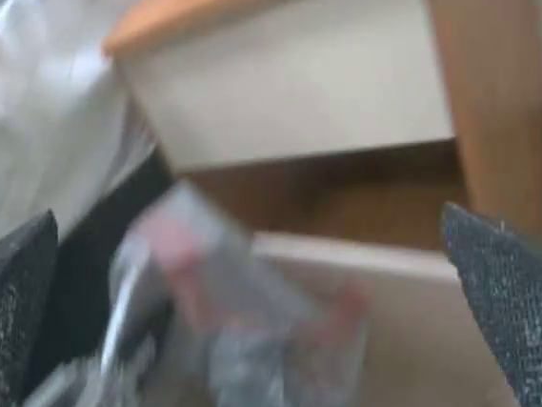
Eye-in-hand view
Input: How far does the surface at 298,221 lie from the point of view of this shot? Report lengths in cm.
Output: about 83.5 centimetres
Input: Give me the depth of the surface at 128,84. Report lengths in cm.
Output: about 59.3 centimetres
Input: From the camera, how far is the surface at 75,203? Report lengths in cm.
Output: about 58.9 centimetres
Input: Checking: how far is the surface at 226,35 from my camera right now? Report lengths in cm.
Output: about 47.9 centimetres
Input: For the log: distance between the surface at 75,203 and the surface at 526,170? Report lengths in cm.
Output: about 57.0 centimetres
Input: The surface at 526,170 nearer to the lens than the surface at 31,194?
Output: nope
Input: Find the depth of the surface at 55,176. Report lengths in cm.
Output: about 57.0 centimetres
